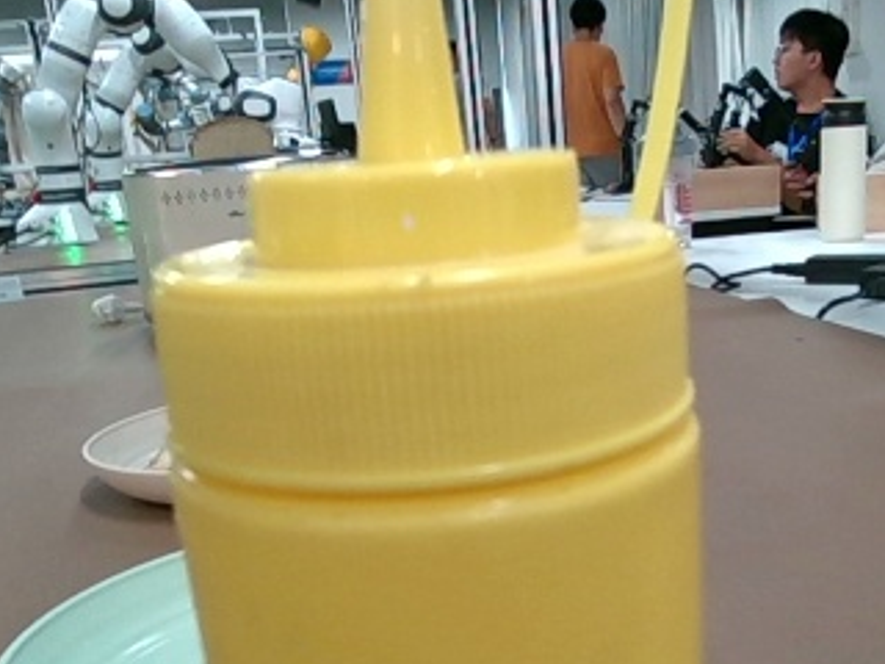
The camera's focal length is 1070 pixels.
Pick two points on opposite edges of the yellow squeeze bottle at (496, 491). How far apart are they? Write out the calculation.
Actual size ≈ 5.8 cm
Edges: (181, 522), (702, 472)
Size in pixels = sqrt((702 - 181)^2 + (522 - 472)^2) = 523 px
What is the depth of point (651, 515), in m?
0.114
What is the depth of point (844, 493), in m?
0.525
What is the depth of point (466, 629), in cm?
10.9
